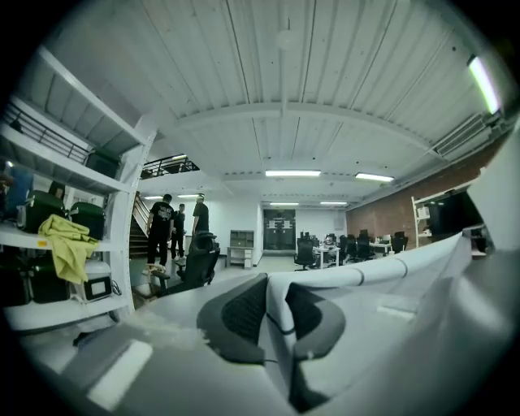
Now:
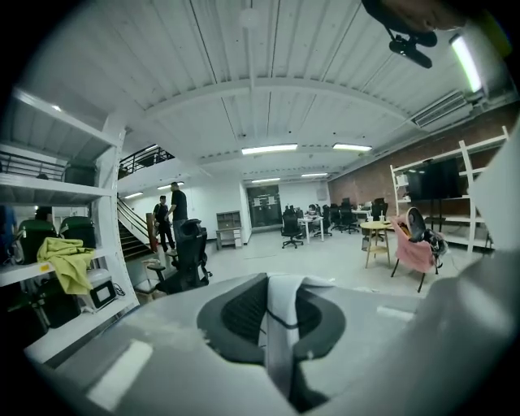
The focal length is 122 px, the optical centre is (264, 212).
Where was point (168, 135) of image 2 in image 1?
[196, 146]
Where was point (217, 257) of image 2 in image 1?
[224, 275]
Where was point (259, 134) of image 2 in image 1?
[284, 158]
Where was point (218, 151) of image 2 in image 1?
[242, 170]
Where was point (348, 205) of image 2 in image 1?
[366, 238]
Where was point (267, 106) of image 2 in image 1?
[295, 131]
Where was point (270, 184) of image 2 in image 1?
[288, 208]
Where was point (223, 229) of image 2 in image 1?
[235, 247]
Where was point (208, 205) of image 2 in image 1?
[224, 221]
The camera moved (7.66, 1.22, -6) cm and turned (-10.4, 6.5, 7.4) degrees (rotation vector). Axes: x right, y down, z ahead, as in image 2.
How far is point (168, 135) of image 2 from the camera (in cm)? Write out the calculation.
Same point in image 1: (196, 146)
Lens distortion: too large to triangulate
Estimated depth ≈ 173.8 cm
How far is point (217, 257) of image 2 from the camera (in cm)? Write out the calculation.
Same point in image 1: (224, 275)
Lens distortion: too large to triangulate
Estimated depth ≈ 322.1 cm
